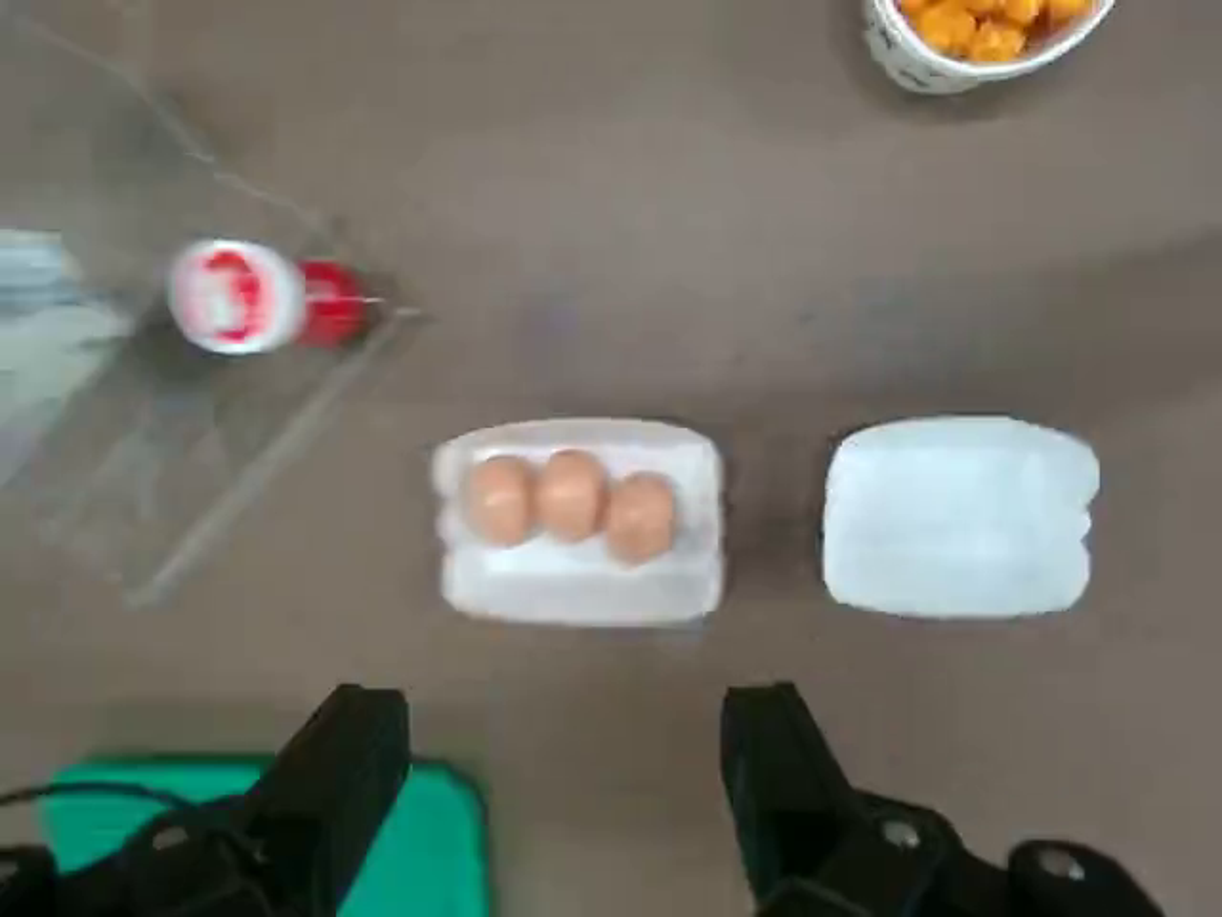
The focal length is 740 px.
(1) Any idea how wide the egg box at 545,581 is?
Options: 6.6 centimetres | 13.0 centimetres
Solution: 13.0 centimetres
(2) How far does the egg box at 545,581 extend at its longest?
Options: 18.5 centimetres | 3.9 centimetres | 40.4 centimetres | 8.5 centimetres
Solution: 18.5 centimetres
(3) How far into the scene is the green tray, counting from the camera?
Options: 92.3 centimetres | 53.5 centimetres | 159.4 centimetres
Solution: 53.5 centimetres
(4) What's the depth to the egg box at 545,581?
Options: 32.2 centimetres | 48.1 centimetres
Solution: 48.1 centimetres
